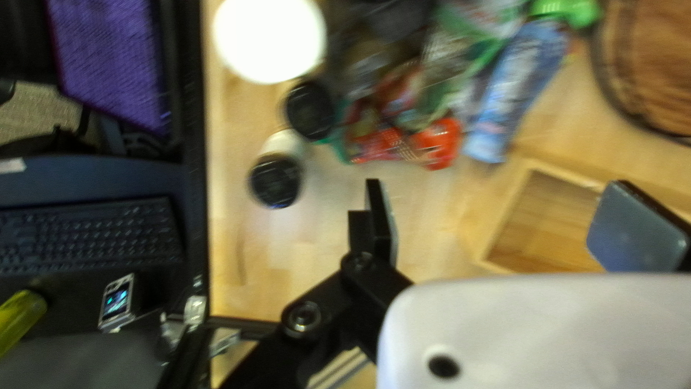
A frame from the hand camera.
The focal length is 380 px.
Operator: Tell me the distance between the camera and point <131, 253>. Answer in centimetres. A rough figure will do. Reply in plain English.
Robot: The image puts point <131, 253> at a depth of 68 cm.
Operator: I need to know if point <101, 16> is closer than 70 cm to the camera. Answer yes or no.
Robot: Yes.
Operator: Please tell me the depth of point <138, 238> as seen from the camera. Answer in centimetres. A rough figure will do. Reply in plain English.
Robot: Point <138, 238> has a depth from the camera of 67 cm.
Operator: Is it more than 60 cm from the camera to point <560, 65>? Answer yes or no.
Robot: No.
